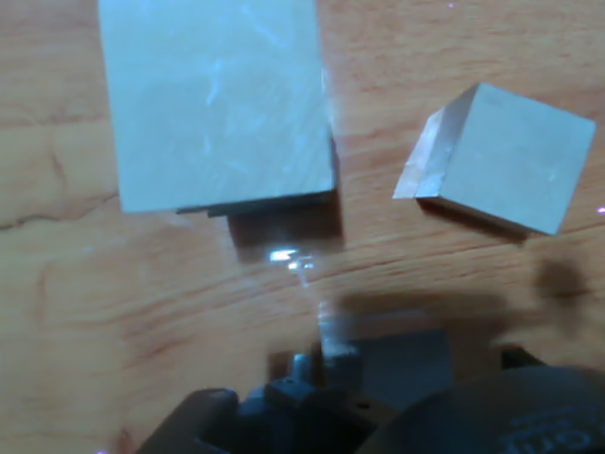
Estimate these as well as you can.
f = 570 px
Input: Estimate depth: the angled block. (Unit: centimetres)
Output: 26.8
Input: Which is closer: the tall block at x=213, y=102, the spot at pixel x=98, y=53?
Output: tall block at x=213, y=102
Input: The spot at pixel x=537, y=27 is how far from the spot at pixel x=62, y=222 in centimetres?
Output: 29.5
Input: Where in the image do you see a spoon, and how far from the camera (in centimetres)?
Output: Not found
